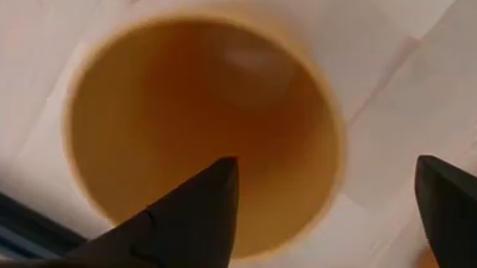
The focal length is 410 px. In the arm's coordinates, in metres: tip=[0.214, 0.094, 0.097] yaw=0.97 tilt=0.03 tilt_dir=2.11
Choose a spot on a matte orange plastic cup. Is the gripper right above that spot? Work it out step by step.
Matte orange plastic cup: pixel (201, 89)
Where the gripper would land: (310, 79)
Error right in the image ≈ -0.055 m
Error up in the image ≈ -0.005 m
Image right, in the arm's axes = (cos(yaw), sin(yaw)) = (cos(0.97), sin(0.97)) = (0.565, 0.825)
Image up, in the arm's axes = (-sin(yaw), cos(yaw)) = (-0.825, 0.565)
Move = error right × image right + error up × image up = -0.055 × (0.565, 0.825) + (-0.005) × (-0.825, 0.565) = (-0.027, -0.048) m
Target = tip + move = (0.214, 0.094) + (-0.027, -0.048) = (0.187, 0.046) m
Distance to move = √((-0.027)² + (-0.048)²) = 0.055 m
Lined up (within 0.02 m)? 0.055 ≥ 0.02, so no
